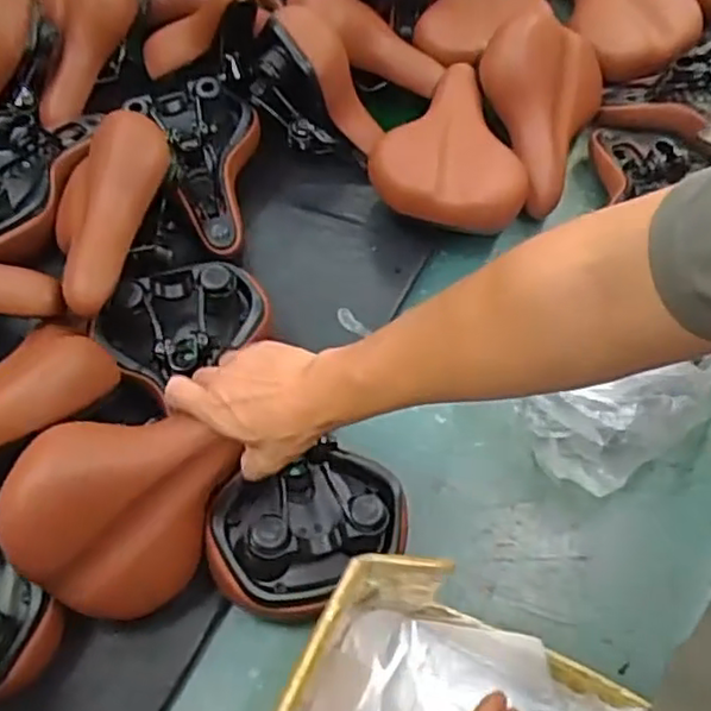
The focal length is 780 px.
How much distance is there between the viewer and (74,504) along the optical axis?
64.1cm

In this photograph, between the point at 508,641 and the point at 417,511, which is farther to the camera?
the point at 417,511

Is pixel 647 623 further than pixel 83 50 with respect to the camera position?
No

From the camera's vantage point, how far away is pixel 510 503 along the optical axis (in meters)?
0.809

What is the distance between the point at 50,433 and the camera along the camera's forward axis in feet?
2.116

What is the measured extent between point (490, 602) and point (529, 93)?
2.078 ft

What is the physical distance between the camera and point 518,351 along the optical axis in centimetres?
46.7

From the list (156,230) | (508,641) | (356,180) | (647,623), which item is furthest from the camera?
(356,180)

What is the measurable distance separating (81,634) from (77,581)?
0.244 ft

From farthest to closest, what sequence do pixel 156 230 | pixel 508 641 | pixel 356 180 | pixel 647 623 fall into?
pixel 356 180 > pixel 156 230 > pixel 647 623 > pixel 508 641

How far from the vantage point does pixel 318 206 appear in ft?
3.233

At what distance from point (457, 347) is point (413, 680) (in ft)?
1.078

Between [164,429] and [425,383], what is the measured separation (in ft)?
0.832

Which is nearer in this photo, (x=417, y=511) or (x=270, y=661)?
(x=270, y=661)

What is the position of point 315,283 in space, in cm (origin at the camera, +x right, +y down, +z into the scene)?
(-4.6, -8.4, 91.0)

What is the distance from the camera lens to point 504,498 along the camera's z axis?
0.812m

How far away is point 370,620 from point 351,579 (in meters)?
0.148

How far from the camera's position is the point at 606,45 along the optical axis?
1048mm

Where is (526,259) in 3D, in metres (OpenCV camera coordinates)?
(0.097, -0.054, 0.446)

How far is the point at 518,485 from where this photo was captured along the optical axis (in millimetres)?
819

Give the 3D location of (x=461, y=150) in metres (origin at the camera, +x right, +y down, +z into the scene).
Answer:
(0.125, -0.240, 0.916)

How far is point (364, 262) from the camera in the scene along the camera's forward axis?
92.7 centimetres

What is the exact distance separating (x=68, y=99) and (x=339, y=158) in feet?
1.253
